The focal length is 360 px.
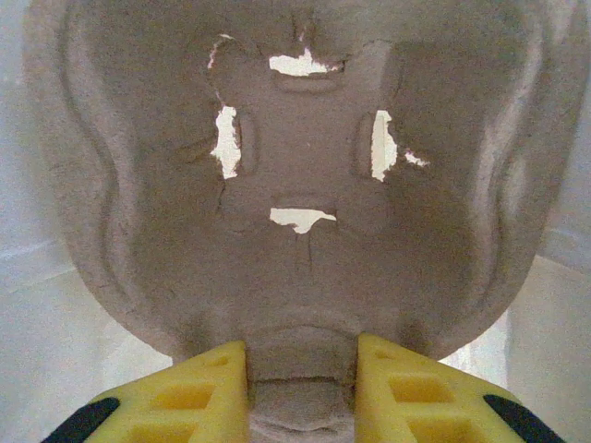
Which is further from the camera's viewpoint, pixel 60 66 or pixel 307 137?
pixel 307 137

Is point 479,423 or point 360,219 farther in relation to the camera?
point 360,219

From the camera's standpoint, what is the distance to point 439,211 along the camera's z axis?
0.088m

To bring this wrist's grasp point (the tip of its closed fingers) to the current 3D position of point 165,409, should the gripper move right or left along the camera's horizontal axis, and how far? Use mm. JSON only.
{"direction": "left", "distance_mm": 26}

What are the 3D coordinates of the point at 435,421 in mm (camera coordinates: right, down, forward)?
(23, 32, 58)

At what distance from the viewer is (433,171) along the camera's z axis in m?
0.088

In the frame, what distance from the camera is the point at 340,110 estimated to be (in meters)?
0.099

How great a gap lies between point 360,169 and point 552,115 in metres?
0.048

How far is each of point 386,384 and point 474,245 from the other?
1.41 inches

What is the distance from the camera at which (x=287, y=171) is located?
10.4cm

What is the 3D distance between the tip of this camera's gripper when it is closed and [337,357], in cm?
1.2

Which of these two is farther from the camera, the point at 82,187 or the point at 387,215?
the point at 387,215

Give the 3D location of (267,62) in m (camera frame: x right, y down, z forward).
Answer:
(-0.008, -0.041, 0.092)

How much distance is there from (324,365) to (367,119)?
2.57 inches

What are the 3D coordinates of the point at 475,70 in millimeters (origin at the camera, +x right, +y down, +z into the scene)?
(36, -31, 73)

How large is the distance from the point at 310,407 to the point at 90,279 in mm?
57

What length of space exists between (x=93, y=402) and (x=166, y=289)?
0.030 m

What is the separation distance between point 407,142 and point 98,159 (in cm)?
7.3

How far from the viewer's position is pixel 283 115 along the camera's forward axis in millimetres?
98

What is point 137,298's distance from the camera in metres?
0.084

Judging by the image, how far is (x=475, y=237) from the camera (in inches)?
3.10

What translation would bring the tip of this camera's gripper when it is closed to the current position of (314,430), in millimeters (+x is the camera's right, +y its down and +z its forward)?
(3, 15, -7)

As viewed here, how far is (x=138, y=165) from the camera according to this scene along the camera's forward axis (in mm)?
80

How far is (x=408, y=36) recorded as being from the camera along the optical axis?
80 millimetres

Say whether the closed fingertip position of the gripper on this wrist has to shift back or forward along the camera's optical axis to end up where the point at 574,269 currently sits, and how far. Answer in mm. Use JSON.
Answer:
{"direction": "forward", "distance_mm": 42}
